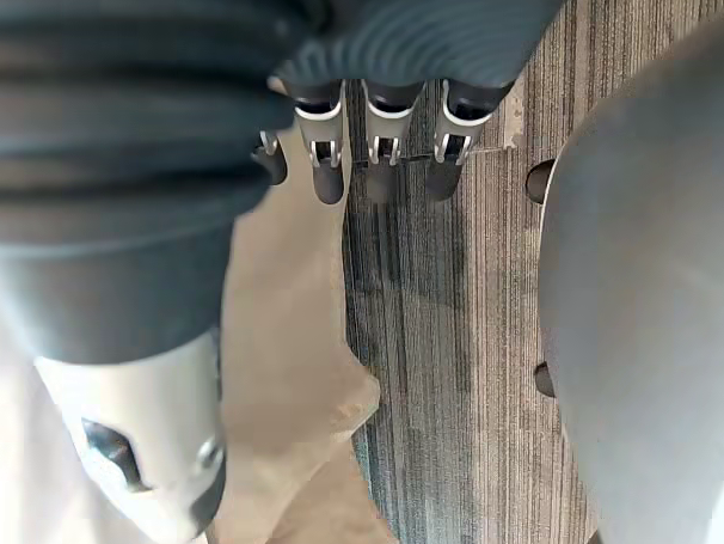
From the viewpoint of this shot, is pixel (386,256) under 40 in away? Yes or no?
Yes
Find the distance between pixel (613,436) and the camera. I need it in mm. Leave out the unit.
98
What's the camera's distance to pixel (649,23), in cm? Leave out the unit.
49
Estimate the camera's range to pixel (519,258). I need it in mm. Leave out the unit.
577
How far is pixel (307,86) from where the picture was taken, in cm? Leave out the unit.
9
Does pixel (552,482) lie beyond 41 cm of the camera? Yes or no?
Yes
